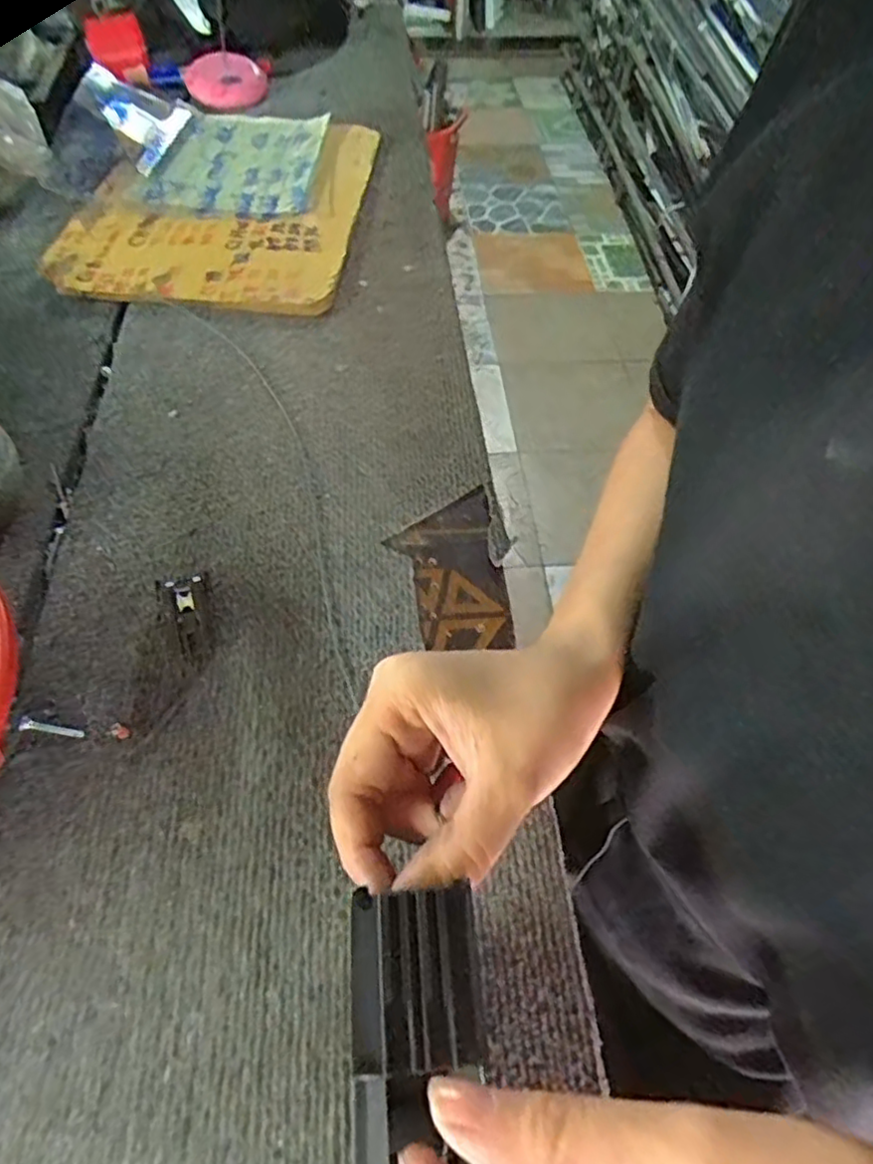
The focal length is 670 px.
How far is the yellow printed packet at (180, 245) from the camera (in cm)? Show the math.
Edges: (47, 247), (341, 273)
True span ≈ 26.7 cm
Span in the image = √((341 − 47)² + (273 − 247)²) = 295 px
Distance from the camera = focal length × true span / span in the image = 670 × 26.7 / 295 = 60.6 cm
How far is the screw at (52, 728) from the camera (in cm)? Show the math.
Edges: (17, 725), (86, 734)
True span ≈ 3.4 cm
Span in the image = √((86 − 17)² + (734 − 725)²) = 70 px
Distance from the camera = focal length × true span / span in the image = 670 × 3.4 / 70 = 32.5 cm
